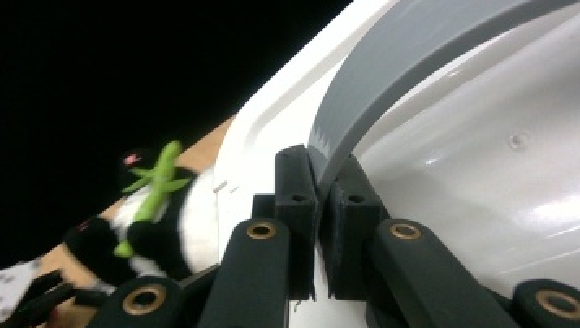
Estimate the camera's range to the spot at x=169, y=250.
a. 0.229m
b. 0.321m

b

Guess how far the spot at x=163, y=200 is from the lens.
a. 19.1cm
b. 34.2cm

b

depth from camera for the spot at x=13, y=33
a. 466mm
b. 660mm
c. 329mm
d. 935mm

a

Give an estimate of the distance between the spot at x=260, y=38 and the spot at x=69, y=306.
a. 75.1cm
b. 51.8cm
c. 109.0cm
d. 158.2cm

b

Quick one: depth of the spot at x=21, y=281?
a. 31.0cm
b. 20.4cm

a

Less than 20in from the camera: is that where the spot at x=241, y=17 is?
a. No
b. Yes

a

